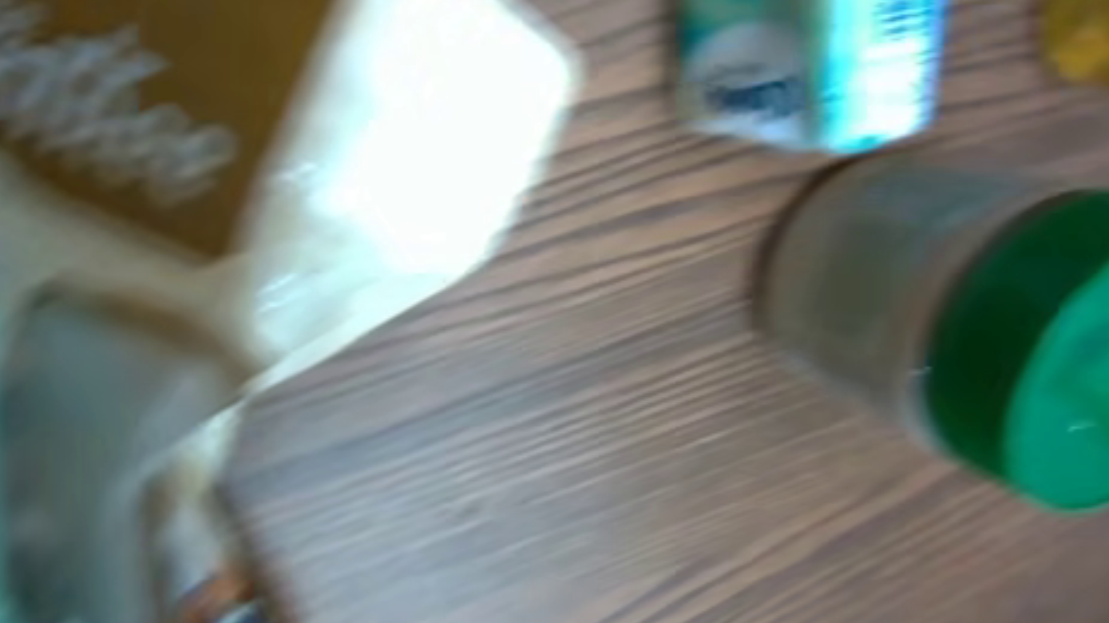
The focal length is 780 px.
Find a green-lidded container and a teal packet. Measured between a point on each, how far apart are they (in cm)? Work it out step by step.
Green-lidded container: at (985, 293), depth ≈ 15.9 cm
Teal packet: at (810, 39), depth ≈ 14.9 cm
Gap across the image ≈ 6.3 cm
Depth gap = 15.9 - 14.9 = 1.0 cm
Distance = √(gap across the image² + depth gap²) = √(6.3² + 1.0²) = 6.4 cm
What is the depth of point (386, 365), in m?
0.20
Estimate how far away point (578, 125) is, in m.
0.19
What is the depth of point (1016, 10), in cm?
20.9
